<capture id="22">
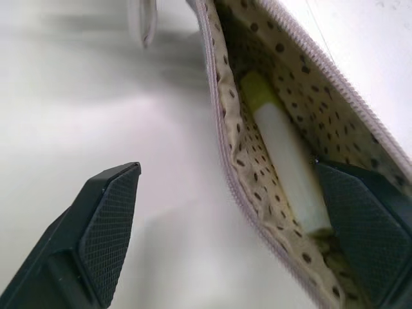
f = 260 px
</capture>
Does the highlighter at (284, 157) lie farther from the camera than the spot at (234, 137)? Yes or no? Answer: Yes
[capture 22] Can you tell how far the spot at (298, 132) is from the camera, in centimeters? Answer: 14.9 cm
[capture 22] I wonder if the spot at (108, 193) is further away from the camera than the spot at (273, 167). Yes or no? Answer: No
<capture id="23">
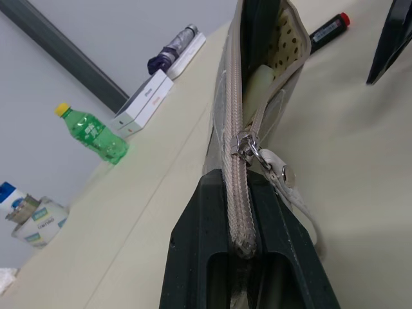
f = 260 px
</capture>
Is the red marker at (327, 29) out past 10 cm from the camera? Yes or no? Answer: Yes
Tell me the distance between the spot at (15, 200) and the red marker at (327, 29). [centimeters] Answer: 56.6 cm
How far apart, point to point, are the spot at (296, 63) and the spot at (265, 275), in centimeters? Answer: 9.8 cm
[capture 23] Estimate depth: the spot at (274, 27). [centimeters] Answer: 12.5 cm
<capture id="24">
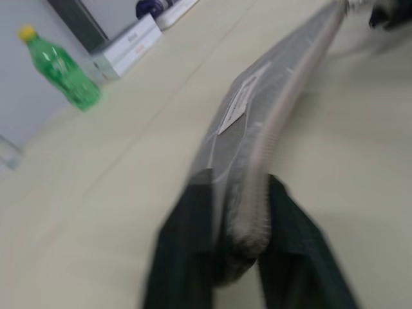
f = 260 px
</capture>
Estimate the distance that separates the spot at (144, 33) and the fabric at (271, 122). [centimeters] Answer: 55.4 cm
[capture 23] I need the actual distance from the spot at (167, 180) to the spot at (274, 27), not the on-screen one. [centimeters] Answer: 22.9 cm
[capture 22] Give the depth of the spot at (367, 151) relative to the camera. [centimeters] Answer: 8.7 cm
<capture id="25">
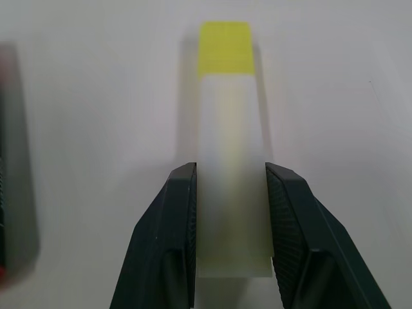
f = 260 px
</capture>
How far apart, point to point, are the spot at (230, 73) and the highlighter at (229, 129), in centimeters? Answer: 2.6 cm
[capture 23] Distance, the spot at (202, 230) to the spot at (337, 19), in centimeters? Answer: 28.7 cm
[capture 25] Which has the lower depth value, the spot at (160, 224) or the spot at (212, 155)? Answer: The spot at (160, 224)
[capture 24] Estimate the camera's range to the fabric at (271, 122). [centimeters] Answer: 8.8 cm
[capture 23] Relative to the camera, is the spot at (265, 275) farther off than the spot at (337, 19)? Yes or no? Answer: No
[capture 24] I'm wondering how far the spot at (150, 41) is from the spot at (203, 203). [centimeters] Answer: 57.6 cm
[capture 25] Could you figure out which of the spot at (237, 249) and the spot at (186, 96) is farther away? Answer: The spot at (186, 96)
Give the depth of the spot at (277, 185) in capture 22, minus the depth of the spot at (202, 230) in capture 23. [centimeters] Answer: 7.2 cm
